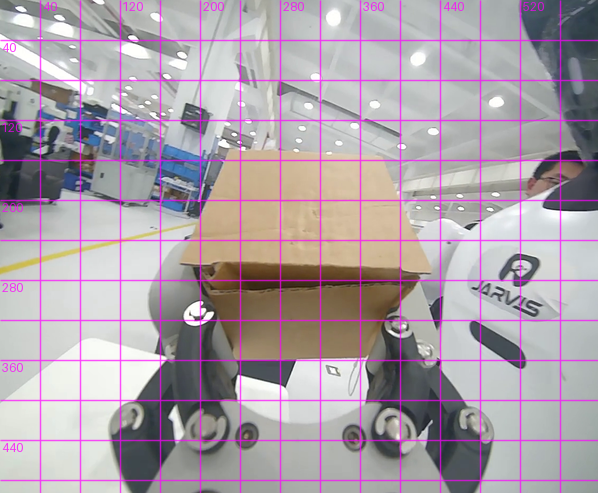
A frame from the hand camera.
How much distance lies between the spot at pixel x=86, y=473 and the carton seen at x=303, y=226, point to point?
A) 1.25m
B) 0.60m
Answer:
B)
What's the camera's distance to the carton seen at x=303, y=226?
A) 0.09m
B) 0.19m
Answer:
A)
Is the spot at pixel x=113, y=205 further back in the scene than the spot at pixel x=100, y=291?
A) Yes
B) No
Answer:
A)
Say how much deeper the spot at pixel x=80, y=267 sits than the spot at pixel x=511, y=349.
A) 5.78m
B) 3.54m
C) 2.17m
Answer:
C)
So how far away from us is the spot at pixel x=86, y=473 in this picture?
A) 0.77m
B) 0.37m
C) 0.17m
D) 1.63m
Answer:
B)
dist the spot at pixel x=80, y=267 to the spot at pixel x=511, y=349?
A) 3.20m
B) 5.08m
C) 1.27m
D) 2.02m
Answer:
A)
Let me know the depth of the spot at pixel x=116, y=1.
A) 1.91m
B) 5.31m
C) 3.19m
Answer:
B)
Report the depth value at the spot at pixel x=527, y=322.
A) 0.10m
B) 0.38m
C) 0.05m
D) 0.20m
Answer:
D)
